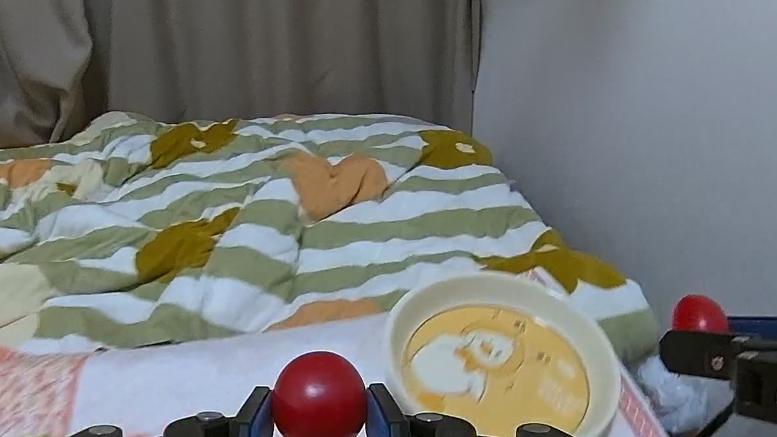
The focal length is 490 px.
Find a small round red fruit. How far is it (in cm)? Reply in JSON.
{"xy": [320, 394], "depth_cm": 13.8}
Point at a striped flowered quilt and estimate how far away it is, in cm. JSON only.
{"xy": [138, 231], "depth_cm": 84.1}
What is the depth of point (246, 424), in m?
0.12
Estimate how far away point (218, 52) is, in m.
1.27
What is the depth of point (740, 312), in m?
0.58
